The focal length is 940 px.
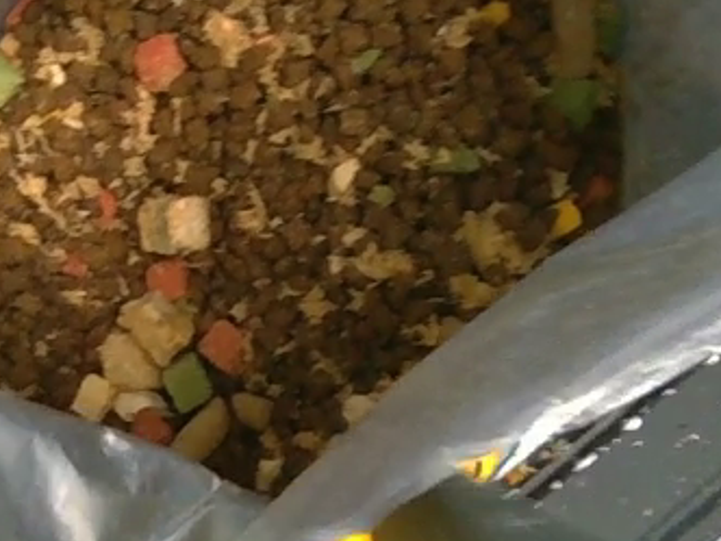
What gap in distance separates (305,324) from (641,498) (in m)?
0.215

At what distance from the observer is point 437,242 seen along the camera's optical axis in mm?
264

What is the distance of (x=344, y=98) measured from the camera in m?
0.261

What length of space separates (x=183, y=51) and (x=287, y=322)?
8.3cm

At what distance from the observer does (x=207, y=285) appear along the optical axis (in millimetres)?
276

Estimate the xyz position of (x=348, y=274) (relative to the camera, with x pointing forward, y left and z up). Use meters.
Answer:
(0.266, 0.004, -0.001)

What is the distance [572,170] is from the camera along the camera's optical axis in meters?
0.270

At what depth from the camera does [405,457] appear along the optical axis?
121 millimetres

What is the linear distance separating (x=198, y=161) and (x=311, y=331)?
0.059 metres

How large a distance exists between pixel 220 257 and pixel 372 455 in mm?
157

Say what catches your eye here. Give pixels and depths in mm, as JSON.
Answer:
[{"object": "pet food", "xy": [285, 135], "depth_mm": 264}]

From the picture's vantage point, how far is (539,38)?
265 millimetres

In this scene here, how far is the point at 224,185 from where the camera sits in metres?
0.274

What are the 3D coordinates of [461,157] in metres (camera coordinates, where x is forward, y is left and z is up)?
(0.262, -0.025, 0.030)

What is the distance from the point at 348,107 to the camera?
261mm
